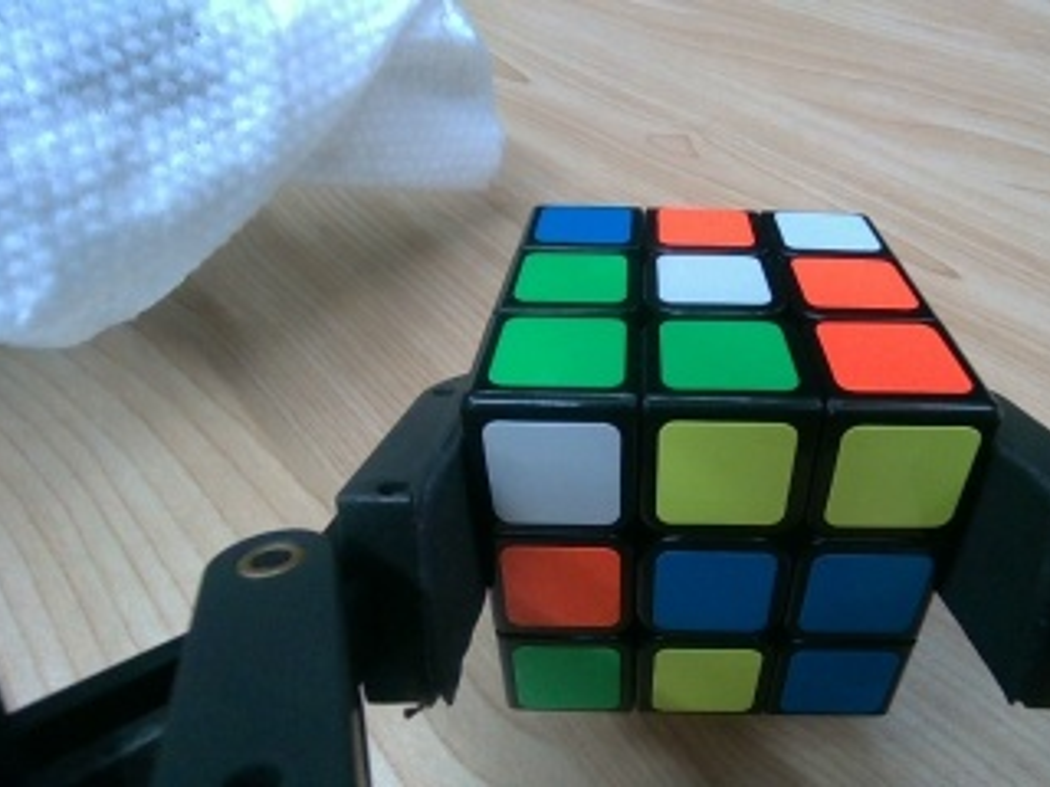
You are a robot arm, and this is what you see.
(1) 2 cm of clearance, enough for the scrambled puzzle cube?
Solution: nope
